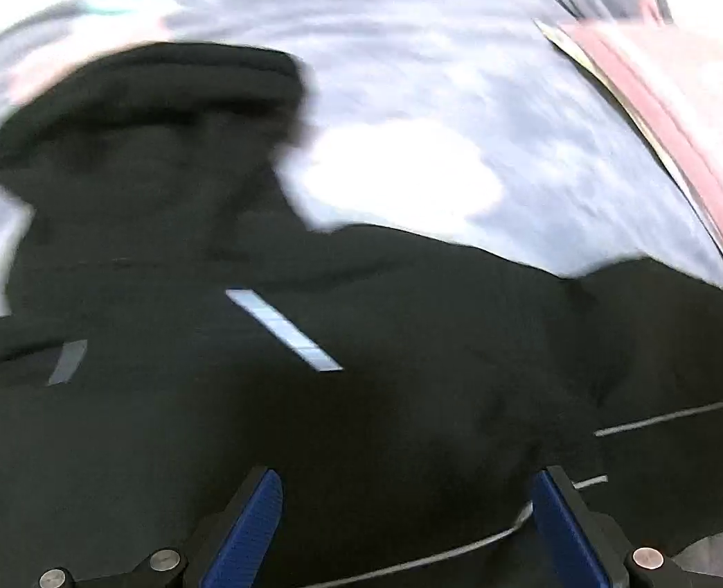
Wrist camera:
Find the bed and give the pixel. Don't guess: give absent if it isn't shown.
420,91
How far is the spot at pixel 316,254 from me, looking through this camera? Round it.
about 27 cm
